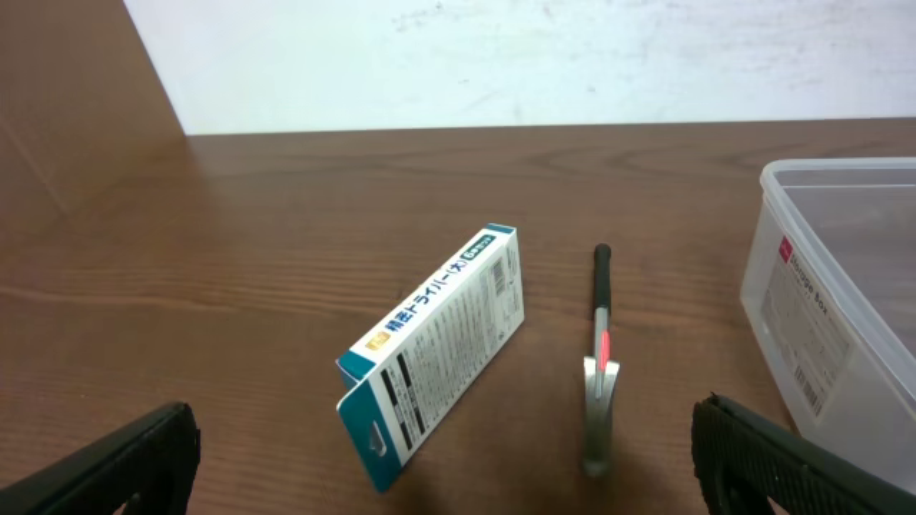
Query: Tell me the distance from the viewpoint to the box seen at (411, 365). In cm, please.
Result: About 23.0 cm.
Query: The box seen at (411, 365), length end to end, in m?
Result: About 0.145 m.
